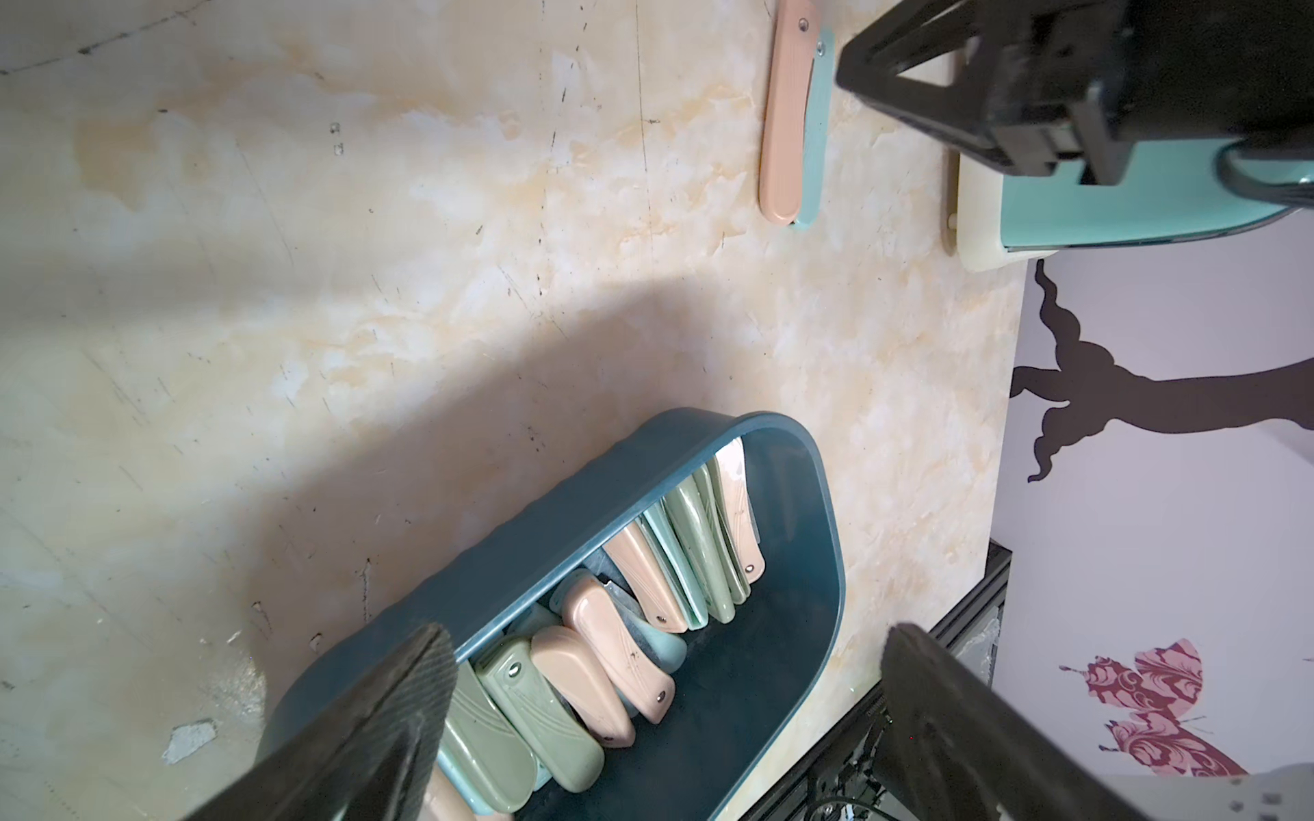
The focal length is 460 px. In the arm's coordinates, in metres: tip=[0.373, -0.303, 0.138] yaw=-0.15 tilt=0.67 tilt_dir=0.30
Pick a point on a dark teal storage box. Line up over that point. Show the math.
Dark teal storage box: pixel (750, 671)
Going straight down, the gripper lands at: (493, 483)
Offset right in the picture ≈ 0.122 m
Offset up in the picture ≈ -0.121 m
Picture right, in the arm's axes = (cos(yaw), sin(yaw)) = (cos(-0.15), sin(-0.15)) = (0.989, -0.149)
Picture up, in the arm's axes = (-sin(yaw), cos(yaw)) = (0.149, 0.989)
Move = offset right × picture right + offset up × picture up = 0.122 × (0.989, -0.149) + (-0.121) × (0.149, 0.989) = (0.103, -0.138) m
Goal = tip + move = (0.373, -0.303) + (0.103, -0.138) = (0.476, -0.441) m
Length of the move = √(0.103² + (-0.138)²) = 0.172 m
Lined up before moving (within 0.02 m)? 0.172 ≥ 0.02, so no
